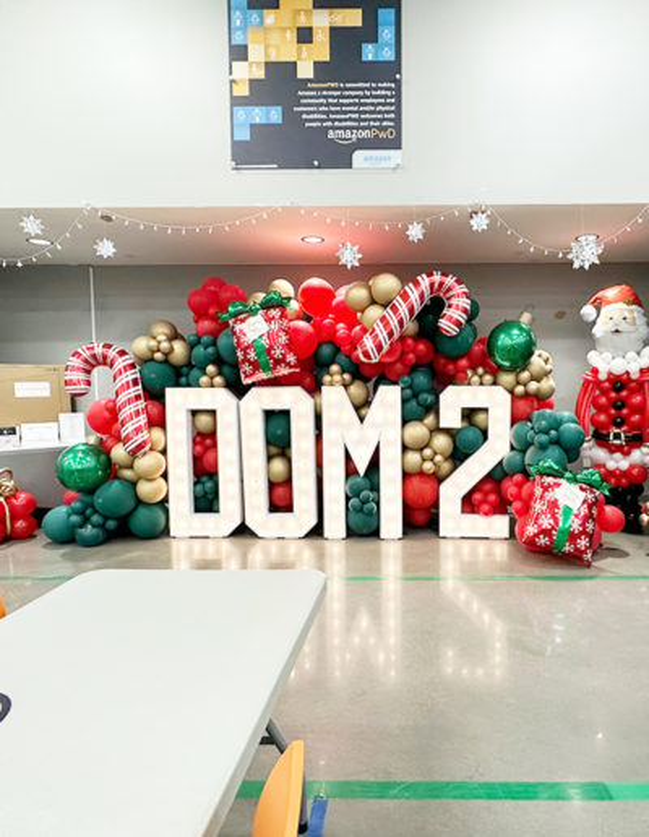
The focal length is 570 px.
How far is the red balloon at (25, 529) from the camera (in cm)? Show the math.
Edge pixels: (11, 527), (38, 527)
True size ≈ 20.6 cm
Size in pixels = 38 − 11 = 27 px
Depth = focal length × true size / size in pixels = 570 × 20.6 / 27 = 434.9 cm
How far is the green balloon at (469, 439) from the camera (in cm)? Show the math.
Edge pixels: (467, 425), (467, 457)
True size ≈ 23.3 cm
Size in pixels = 457 − 425 = 32 px
Depth = focal length × true size / size in pixels = 570 × 23.3 / 32 = 415.0 cm
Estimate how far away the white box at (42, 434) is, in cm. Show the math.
Edge pixels: (20, 436), (59, 434)
True size ≈ 32.5 cm
Size in pixels = √((59 − 20)² + (436 − 434)²) = 39 px
Depth = focal length × true size / size in pixels = 570 × 32.5 / 39 = 475.0 cm
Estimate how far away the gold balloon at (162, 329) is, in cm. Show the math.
Edge pixels: (150, 329), (178, 331)
True size ≈ 21.3 cm
Size in pixels = √((178 − 150)² + (331 − 329)²) = 28 px
Depth = focal length × true size / size in pixels = 570 × 21.3 / 28 = 433.6 cm
